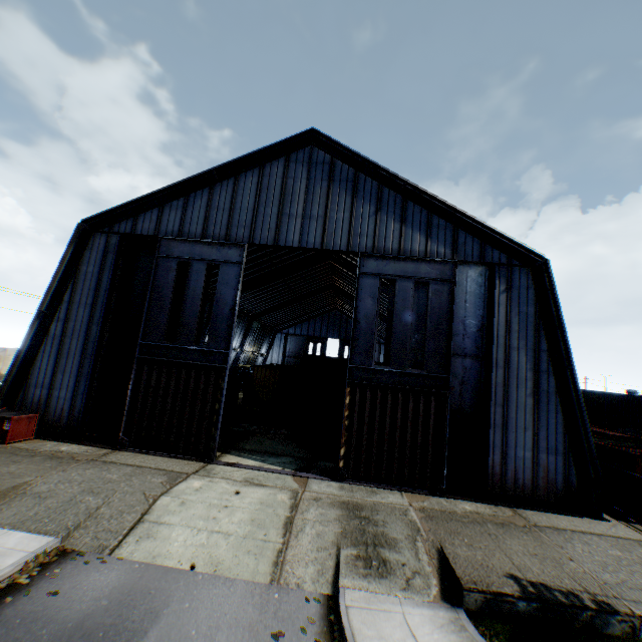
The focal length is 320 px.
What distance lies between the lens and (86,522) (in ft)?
31.2

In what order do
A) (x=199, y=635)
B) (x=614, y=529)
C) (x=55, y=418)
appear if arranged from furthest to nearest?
1. (x=55, y=418)
2. (x=614, y=529)
3. (x=199, y=635)

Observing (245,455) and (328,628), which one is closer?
(328,628)

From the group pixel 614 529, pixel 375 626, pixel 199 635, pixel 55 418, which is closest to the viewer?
pixel 199 635

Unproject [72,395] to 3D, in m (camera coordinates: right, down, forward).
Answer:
(-12.20, 3.67, 15.77)

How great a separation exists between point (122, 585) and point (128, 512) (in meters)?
2.83

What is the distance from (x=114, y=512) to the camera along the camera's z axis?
995 centimetres

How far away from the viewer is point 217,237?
16.5 meters

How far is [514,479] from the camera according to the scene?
13797mm

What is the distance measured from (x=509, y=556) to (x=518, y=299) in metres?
10.3

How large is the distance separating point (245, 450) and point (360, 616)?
36.6ft

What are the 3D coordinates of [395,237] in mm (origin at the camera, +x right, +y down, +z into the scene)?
(3678, -4122, 15797)

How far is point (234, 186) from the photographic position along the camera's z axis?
55.3ft

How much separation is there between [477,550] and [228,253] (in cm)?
1533

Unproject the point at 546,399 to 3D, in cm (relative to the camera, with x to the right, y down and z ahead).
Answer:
(995, 348, 1419)

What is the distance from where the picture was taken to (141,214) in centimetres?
1698

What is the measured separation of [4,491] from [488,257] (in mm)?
20415

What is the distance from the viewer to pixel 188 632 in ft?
21.2

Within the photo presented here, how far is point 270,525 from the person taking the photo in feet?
32.7

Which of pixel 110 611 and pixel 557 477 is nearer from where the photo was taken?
pixel 110 611

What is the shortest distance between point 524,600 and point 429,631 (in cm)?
264

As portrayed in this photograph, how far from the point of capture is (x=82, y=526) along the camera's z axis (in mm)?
9359

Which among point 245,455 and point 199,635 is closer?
point 199,635
